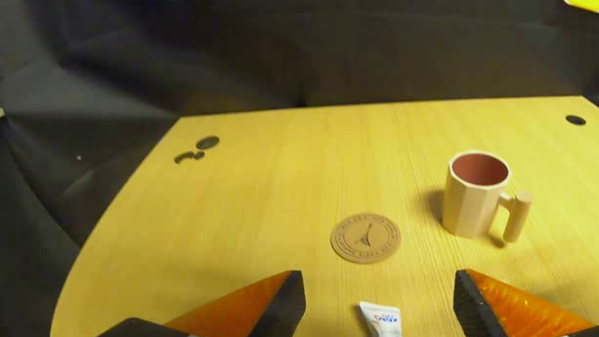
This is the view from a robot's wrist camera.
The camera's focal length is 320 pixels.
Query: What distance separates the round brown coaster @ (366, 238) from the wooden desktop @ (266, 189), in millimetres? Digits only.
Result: 191
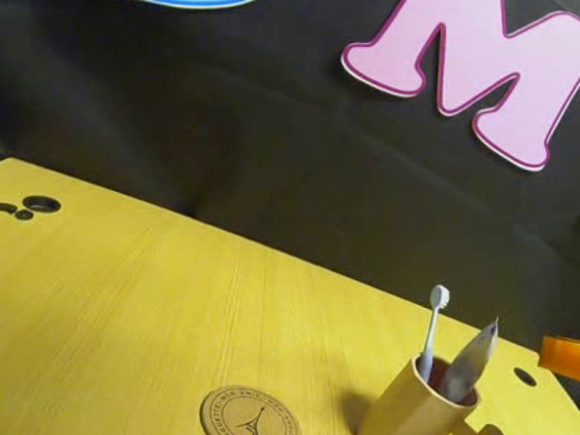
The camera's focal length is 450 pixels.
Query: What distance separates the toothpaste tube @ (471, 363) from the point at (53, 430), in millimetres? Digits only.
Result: 332
